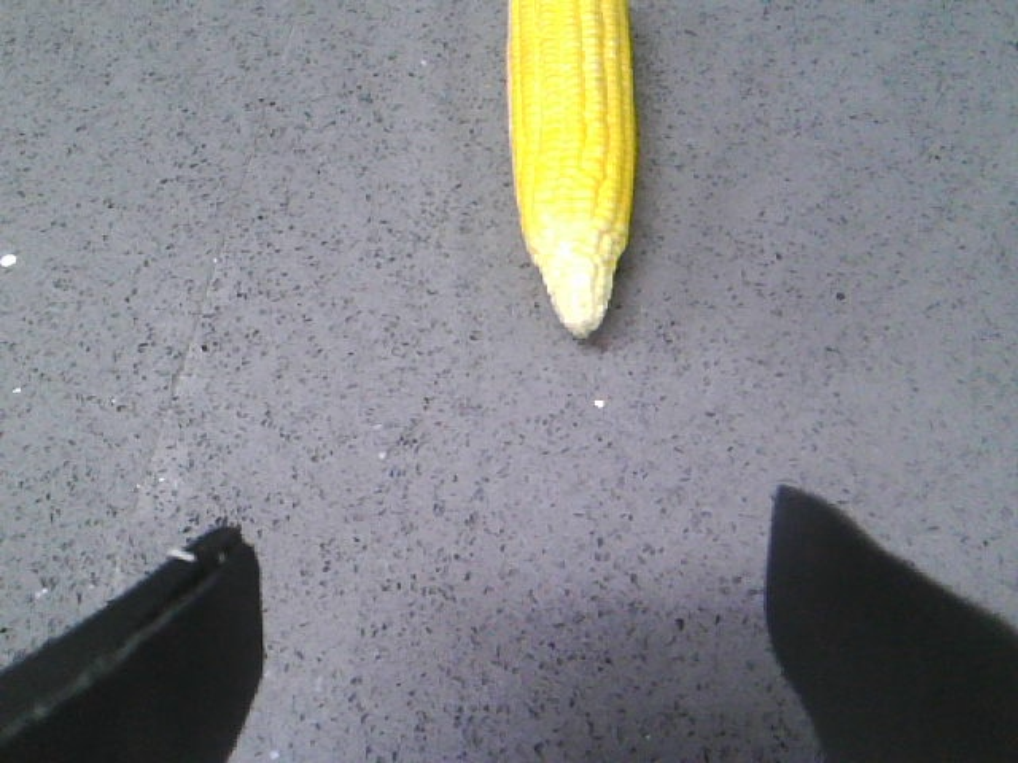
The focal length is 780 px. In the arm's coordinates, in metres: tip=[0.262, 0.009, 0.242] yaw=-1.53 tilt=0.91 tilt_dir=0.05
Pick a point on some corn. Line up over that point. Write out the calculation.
Corn: pixel (570, 56)
Where the gripper would land: (532, 709)
Error right in the image ≈ 0.021 m
Error up in the image ≈ 0.215 m
Image right, in the arm's axes = (cos(yaw), sin(yaw)) = (cos(-1.53), sin(-1.53)) = (0.041, -0.999)
Image up, in the arm's axes = (-sin(yaw), cos(yaw)) = (0.999, 0.041)
Move = error right × image right + error up × image up = 0.021 × (0.041, -0.999) + 0.215 × (0.999, 0.041) = (0.216, -0.012) m
New position = tip + move = (0.262, 0.009) + (0.216, -0.012) = (0.478, -0.003) m
Length of the move = √(0.216² + (-0.012)²) = 0.216 m
Lined up already (within 0.02 m)? 0.216 ≥ 0.02, so no
